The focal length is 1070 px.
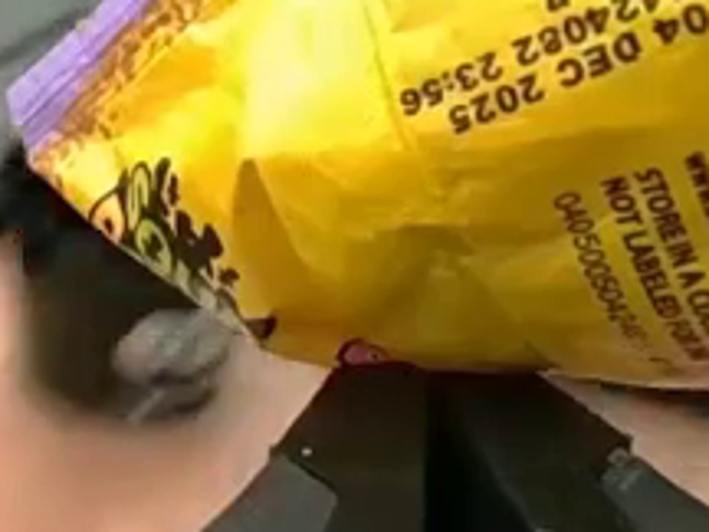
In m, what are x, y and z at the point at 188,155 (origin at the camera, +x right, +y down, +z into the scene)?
(-0.014, -0.010, 0.092)

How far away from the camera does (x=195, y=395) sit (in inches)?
21.62

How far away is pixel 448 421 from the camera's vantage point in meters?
0.087

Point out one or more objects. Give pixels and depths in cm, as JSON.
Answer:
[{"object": "yellow candy packet", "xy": [576, 27], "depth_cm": 7.9}]

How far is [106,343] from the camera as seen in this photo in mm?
514

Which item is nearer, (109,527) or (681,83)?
(681,83)

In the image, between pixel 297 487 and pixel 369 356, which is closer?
pixel 297 487

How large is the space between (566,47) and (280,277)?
0.098 feet

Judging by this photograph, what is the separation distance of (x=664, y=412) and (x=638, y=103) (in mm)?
594

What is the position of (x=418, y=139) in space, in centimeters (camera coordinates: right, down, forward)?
(0.5, -1.0, 8.2)

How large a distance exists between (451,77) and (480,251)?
0.56 inches

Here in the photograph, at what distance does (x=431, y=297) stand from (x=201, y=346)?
0.453 m

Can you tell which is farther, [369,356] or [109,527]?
[109,527]

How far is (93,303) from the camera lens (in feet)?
1.646

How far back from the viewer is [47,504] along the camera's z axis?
48.6 centimetres

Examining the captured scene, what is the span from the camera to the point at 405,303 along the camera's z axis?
8.9cm

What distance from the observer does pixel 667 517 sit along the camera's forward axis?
6.7cm

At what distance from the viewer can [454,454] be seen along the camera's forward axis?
87mm
